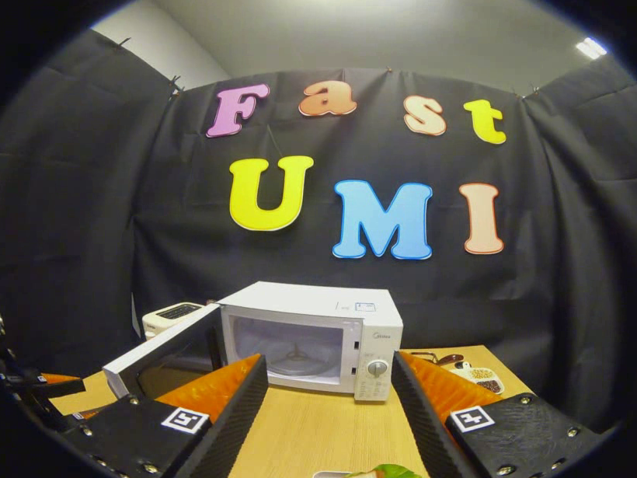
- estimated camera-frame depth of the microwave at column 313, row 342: 566 mm
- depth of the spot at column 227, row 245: 908 mm
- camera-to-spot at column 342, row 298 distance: 642 mm
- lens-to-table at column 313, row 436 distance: 333 mm
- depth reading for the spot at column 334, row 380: 486 mm
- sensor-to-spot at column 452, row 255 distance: 796 mm
